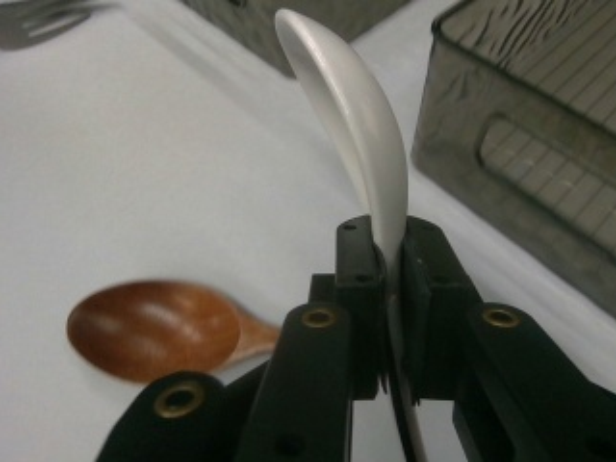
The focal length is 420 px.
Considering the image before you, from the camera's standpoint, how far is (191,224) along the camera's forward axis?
0.207m

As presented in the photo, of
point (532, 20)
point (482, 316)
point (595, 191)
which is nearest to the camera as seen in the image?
point (482, 316)

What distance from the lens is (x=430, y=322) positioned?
0.239 feet

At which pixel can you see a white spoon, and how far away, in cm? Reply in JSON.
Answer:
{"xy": [360, 124], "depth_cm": 9.0}

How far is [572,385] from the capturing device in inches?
2.02

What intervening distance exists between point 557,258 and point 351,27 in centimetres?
17.8

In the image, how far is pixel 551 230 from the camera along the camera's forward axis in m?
0.160

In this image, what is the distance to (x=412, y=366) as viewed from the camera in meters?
0.080

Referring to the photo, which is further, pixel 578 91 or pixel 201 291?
pixel 578 91

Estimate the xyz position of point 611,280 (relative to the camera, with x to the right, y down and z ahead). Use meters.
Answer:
(0.118, 0.019, 0.152)

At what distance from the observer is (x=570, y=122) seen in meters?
0.123

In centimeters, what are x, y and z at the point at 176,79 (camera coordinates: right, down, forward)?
(-7.8, -9.1, 25.8)

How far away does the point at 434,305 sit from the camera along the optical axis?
72 mm

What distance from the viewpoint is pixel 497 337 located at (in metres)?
0.062

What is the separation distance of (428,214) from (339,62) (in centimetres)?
12.1

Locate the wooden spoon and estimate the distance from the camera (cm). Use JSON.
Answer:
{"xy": [153, 326], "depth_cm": 16.7}

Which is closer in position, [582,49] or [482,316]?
[482,316]

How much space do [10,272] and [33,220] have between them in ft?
0.090

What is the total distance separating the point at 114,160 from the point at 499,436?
0.225 metres
